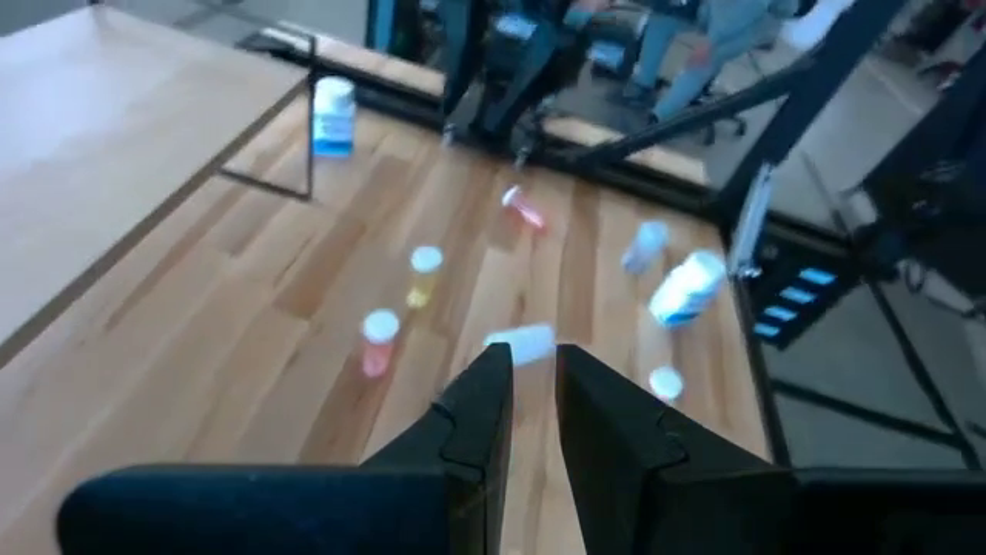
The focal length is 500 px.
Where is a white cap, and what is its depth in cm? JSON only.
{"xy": [381, 324], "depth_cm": 38.5}
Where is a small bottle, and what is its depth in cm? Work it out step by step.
Pixel: (333, 117)
Edges: (334, 77), (334, 156)
Span in pixels = 156 - 77 = 79 px
Physical span ≈ 9.1 cm
Depth = focal length * physical span / span in pixels = 500 * 9.1 / 79 = 57.6 cm
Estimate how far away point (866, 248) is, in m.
0.718
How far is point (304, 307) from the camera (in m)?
0.449
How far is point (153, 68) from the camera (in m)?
0.390
